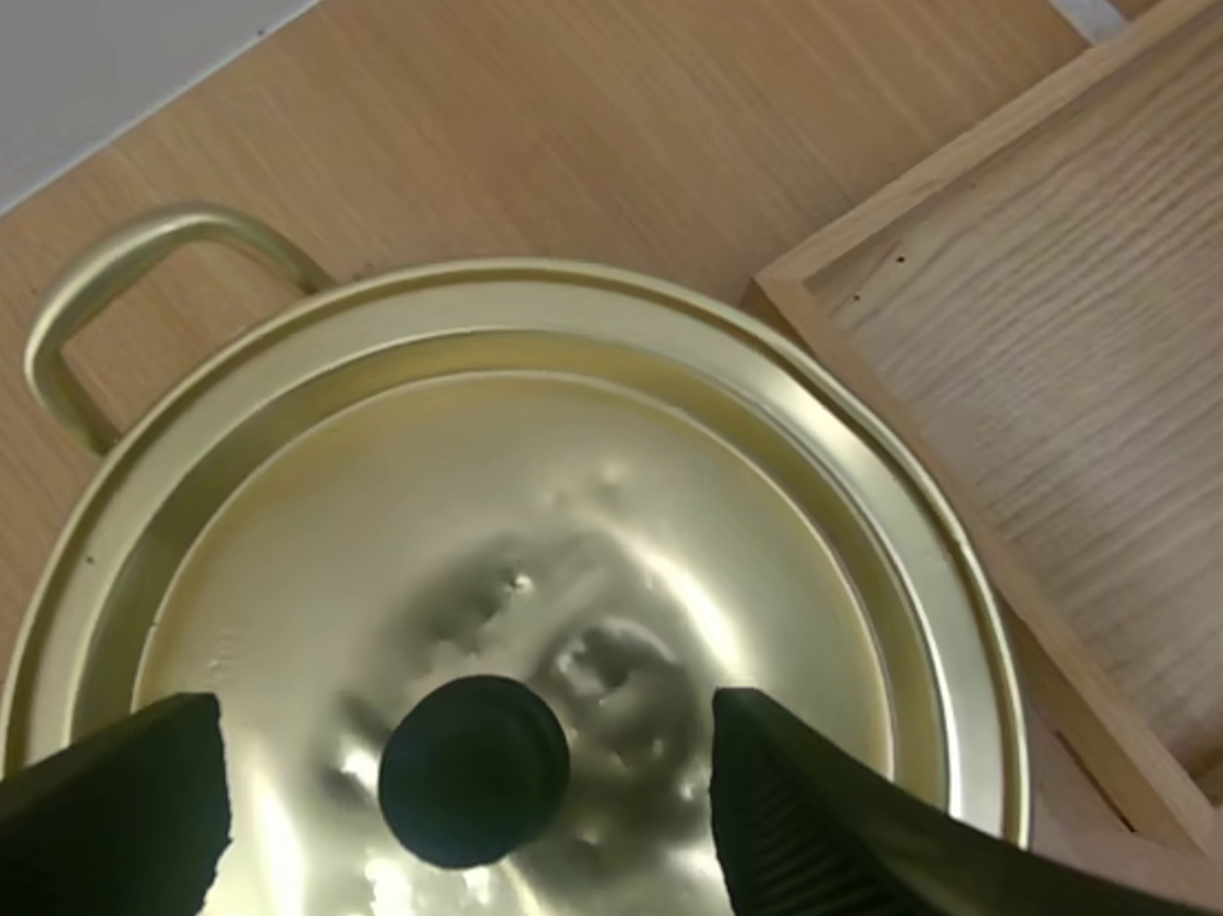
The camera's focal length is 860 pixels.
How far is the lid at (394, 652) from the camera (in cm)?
14.5
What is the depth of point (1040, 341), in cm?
21.3
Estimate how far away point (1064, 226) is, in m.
0.216
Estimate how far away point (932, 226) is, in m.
0.218
